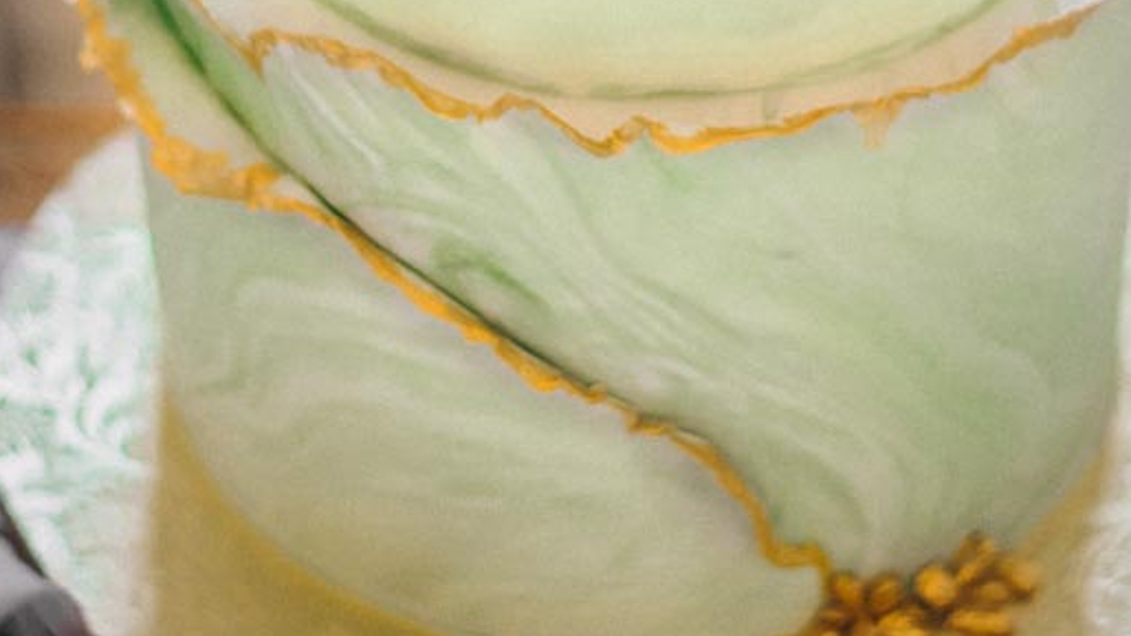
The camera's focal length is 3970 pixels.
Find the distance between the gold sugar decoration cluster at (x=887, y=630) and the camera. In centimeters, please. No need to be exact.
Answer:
Somewhere near 99 cm.
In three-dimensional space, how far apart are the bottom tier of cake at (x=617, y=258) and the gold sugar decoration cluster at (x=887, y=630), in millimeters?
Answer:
Looks like 130 mm.
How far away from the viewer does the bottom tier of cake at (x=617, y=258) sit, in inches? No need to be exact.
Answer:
I'd say 37 in.
